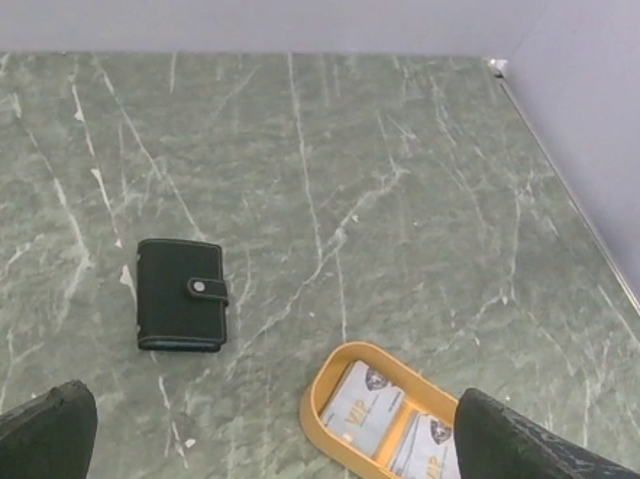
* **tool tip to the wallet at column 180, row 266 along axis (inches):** 12
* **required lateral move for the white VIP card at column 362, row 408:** right
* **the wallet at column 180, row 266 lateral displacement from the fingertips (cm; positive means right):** -11
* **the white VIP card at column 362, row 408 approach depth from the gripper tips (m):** 0.22
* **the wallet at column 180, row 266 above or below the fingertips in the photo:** above
